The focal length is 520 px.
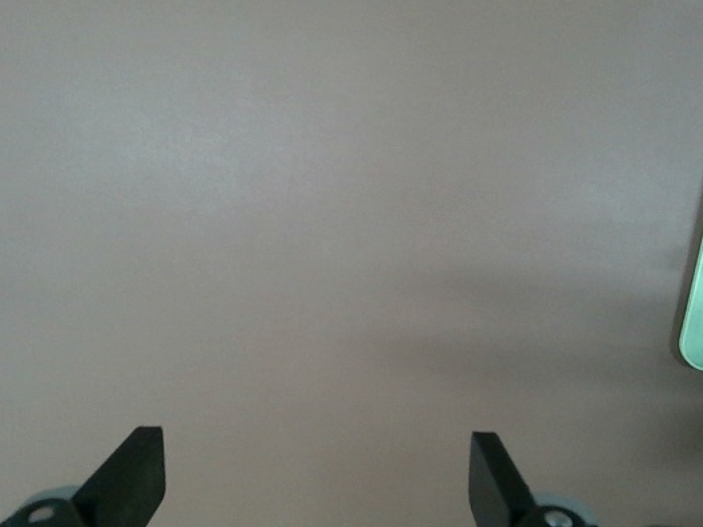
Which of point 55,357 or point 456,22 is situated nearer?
point 456,22

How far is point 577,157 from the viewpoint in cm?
61.2

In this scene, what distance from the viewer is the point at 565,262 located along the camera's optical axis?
62.4 centimetres

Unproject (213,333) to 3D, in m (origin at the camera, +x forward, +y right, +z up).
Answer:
(0.637, -0.169, -0.086)

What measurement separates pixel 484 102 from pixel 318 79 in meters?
0.196

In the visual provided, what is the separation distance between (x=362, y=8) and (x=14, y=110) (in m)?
0.431

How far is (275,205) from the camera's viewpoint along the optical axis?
0.622 metres

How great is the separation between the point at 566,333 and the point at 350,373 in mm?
268

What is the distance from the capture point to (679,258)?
24.46 inches

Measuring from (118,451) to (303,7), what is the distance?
0.580 meters

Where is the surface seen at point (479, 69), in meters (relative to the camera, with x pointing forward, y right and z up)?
(0.604, 0.149, 0.226)

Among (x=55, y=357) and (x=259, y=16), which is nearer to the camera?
(x=259, y=16)

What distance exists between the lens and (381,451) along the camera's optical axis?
64.9 centimetres

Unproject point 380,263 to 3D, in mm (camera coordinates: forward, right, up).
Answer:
(626, 35, 0)

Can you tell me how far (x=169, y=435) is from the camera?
0.650 m

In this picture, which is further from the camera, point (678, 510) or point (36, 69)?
point (678, 510)

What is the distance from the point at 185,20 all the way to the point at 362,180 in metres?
0.277

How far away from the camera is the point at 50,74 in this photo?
24.00 inches

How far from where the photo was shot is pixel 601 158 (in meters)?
0.612

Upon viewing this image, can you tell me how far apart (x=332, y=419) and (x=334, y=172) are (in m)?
0.303

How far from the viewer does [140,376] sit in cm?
64.4
